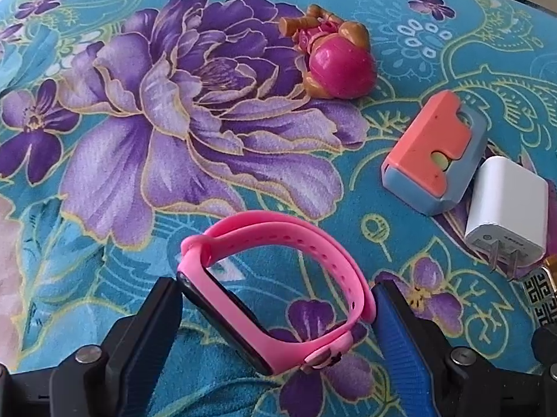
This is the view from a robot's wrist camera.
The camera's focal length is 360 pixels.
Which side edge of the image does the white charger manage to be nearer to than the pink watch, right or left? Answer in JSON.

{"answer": "right"}

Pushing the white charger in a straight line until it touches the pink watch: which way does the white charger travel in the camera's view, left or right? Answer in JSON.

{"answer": "left"}

